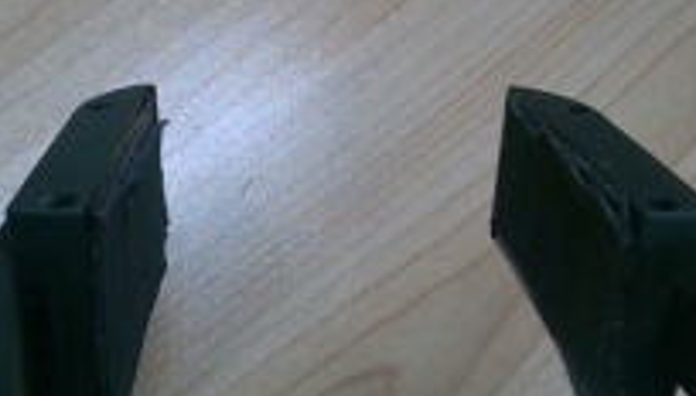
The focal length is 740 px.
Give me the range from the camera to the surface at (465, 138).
15.4 cm
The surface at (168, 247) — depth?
13.0 cm
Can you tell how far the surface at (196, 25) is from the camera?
14.6 cm
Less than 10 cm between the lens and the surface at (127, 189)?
Yes
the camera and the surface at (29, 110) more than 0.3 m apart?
No
